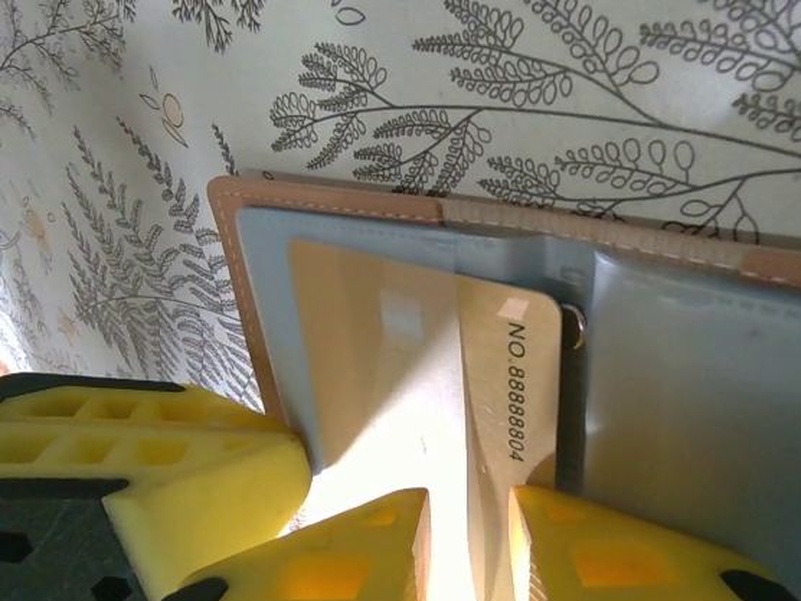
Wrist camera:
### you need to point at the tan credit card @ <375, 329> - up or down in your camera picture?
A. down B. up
B

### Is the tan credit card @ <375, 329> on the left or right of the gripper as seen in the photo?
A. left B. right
A

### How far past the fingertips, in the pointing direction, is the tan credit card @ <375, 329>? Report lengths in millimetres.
16 mm

